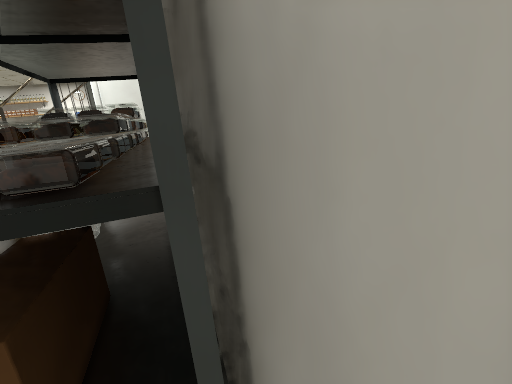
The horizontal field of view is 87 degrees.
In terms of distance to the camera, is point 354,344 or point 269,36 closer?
point 354,344

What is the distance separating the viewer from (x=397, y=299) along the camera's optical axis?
0.080 meters

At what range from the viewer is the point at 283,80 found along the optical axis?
0.129m

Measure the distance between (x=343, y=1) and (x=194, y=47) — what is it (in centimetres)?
35.6

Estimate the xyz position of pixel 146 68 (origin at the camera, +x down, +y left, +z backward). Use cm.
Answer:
(-12.7, 11.2, -27.8)

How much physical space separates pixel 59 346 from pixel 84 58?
1.260m

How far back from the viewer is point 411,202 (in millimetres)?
69

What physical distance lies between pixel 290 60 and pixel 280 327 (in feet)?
0.599

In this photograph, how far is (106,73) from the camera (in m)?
1.617

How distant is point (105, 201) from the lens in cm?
29.9

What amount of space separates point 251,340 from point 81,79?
6.267 ft

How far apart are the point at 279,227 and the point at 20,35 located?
1.196m

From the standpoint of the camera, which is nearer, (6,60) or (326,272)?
(326,272)

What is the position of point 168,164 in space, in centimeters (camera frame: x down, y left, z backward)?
(-3.1, 9.9, -30.6)

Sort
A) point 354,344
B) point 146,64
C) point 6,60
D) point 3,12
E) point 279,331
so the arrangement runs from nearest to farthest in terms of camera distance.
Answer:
point 354,344 → point 279,331 → point 146,64 → point 3,12 → point 6,60

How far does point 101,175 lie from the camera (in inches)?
16.67

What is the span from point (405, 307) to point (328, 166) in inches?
2.06

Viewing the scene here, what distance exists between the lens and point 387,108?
72mm

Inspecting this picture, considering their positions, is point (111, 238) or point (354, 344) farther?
point (111, 238)

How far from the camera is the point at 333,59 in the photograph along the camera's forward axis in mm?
90

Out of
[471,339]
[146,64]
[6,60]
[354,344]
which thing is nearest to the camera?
[471,339]

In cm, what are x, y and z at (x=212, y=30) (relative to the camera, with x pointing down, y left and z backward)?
(-15.2, 4.1, -25.6)

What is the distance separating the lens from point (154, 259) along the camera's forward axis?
3.178 ft
